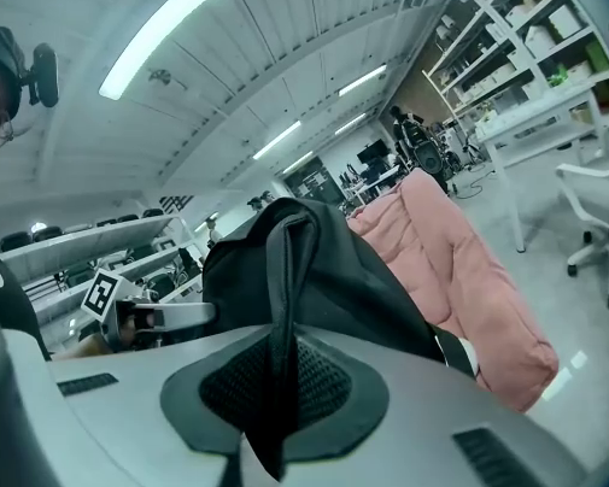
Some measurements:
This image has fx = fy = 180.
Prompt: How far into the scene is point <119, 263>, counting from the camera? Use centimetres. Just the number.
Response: 133

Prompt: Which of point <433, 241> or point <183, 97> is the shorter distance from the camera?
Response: point <433, 241>

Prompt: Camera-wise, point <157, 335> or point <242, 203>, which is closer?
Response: point <157, 335>

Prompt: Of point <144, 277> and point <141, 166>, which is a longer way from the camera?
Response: point <141, 166>

